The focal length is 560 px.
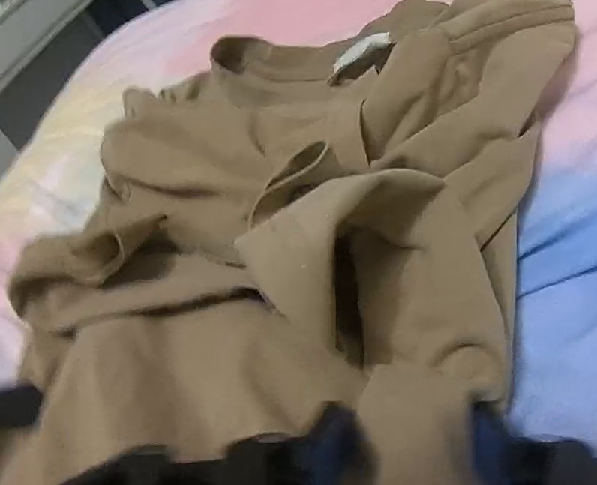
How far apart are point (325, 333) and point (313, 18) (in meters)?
0.324

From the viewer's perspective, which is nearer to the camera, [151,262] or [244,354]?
[244,354]

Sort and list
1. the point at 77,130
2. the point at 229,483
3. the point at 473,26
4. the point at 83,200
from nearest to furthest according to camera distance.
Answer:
the point at 229,483 < the point at 473,26 < the point at 83,200 < the point at 77,130

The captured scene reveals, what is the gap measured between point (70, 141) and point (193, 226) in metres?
0.345

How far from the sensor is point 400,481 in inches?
4.46

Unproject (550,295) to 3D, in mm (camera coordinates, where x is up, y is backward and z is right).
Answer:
(-17, -173, 84)

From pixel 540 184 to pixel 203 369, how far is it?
5.67 inches

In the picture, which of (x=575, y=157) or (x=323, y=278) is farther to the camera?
(x=575, y=157)

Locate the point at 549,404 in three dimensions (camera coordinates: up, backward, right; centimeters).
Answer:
(-4.9, -15.0, 7.5)

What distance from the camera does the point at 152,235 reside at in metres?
0.233

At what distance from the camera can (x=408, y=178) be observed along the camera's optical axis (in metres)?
0.166

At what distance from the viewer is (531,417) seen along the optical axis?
15.0 cm

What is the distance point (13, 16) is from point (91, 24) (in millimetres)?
759

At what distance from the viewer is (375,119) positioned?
23.4 cm

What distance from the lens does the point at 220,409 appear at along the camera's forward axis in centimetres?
17.1

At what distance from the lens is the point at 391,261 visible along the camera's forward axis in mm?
167

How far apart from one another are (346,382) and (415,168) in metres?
0.093

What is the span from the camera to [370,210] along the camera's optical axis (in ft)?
0.558

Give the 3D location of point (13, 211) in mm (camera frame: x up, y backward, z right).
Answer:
(33, -471, -268)

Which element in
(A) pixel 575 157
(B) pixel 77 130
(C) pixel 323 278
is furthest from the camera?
(B) pixel 77 130

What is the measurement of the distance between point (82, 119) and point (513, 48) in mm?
432

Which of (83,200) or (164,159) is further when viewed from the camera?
(83,200)

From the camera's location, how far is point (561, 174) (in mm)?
201
